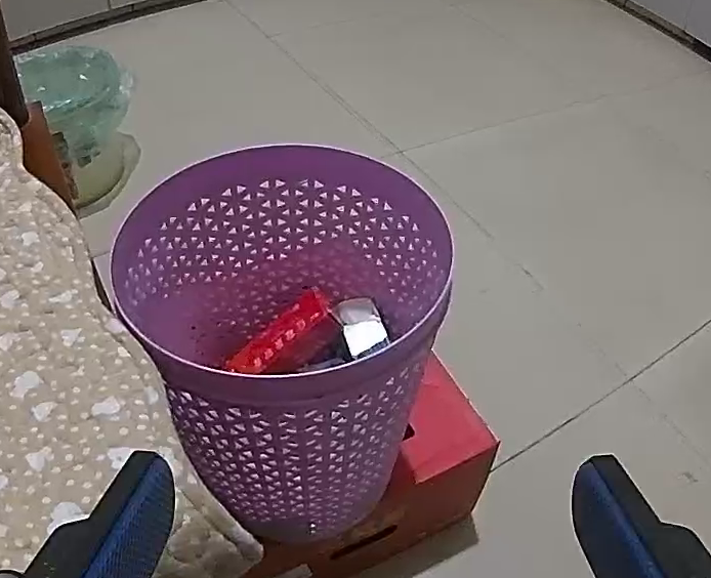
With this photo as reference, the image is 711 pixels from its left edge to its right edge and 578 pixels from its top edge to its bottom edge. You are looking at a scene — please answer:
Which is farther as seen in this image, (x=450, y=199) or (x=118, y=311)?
(x=450, y=199)

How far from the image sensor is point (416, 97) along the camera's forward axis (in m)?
1.320

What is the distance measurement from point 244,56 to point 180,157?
0.429m

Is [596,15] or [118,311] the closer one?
[118,311]

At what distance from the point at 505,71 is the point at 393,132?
1.408 feet

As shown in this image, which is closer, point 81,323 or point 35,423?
point 35,423

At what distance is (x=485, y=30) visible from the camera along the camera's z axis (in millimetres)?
1619

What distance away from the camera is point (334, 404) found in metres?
0.324

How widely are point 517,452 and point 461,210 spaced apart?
1.517 feet

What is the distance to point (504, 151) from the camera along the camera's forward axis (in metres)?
1.199

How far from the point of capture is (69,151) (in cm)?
93.5

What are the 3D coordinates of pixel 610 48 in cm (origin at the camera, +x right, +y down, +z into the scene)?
(73.0, -69.5, 161.5)

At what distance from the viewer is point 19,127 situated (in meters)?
0.457

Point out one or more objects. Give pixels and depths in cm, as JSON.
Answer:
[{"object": "open tiled floor", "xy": [590, 201], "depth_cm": 110.2}, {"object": "blue-and-silver packet", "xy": [365, 329], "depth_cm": 48.9}, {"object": "red box", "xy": [447, 426], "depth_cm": 57.9}, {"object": "green plastic tub", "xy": [78, 98], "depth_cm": 88.9}, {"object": "red packet", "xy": [283, 341], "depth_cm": 48.4}, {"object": "purple perforated basket", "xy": [221, 242], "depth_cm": 47.4}]

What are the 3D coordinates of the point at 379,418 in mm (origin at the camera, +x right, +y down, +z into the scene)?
(14, 76, 366)

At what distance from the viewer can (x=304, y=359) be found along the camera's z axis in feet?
1.587

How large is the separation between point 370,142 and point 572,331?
0.544 metres

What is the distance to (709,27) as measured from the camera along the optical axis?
5.149 feet
